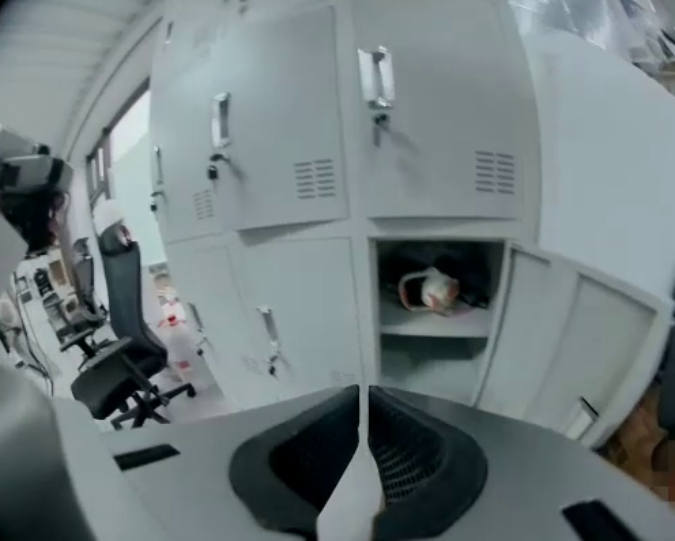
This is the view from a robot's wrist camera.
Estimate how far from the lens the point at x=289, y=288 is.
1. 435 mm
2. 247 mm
1.
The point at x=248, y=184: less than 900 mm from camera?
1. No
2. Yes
2.
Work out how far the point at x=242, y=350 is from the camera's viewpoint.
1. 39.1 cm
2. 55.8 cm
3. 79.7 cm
2.
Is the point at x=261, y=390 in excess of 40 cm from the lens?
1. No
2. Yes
2.
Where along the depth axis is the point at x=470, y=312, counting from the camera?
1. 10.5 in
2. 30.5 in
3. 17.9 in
3.
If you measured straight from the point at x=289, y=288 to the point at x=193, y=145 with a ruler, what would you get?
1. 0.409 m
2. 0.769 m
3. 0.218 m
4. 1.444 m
1.
